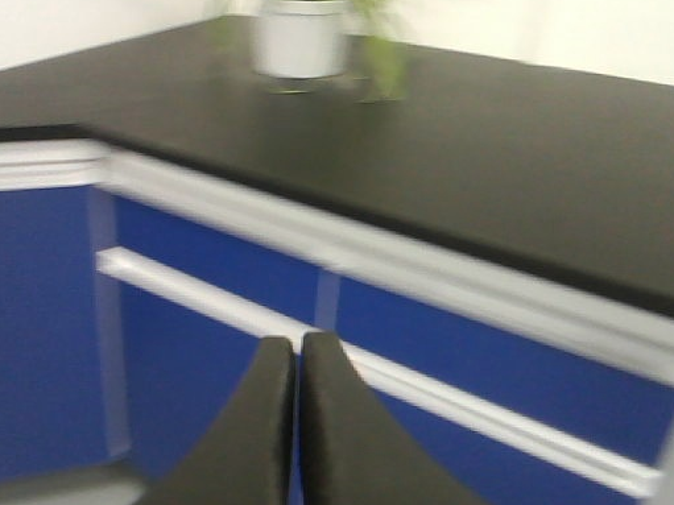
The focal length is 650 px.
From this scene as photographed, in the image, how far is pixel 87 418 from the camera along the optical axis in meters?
1.135

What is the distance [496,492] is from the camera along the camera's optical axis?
79.1 centimetres

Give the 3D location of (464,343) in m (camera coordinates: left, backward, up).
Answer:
(-0.138, -0.723, -0.098)

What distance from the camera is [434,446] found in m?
0.809

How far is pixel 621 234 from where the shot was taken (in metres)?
0.672

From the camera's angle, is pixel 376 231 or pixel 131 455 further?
pixel 131 455

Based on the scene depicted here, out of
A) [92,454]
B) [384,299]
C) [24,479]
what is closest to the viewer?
[384,299]

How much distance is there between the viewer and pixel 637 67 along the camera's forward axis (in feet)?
4.080

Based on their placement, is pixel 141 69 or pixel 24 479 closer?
pixel 141 69

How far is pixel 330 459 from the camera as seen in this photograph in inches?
3.14

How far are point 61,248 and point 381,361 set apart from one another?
50.5 centimetres

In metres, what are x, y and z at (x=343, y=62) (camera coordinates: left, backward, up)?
(-0.012, -1.149, 0.340)

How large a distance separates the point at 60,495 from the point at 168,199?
713mm

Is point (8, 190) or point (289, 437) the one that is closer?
point (289, 437)

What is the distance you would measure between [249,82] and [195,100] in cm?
12.4

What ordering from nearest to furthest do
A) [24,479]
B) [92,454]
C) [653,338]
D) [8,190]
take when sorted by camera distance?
1. [653,338]
2. [8,190]
3. [92,454]
4. [24,479]

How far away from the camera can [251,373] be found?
101 millimetres

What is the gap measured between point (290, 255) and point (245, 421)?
2.349ft

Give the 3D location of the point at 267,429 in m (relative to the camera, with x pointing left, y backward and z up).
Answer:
(0.009, -0.085, -0.023)

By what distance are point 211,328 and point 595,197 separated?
0.532 meters

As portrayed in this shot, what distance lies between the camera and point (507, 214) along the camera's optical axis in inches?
27.41

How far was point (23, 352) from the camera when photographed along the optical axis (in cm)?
102.4

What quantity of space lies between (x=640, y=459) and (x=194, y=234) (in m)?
0.575
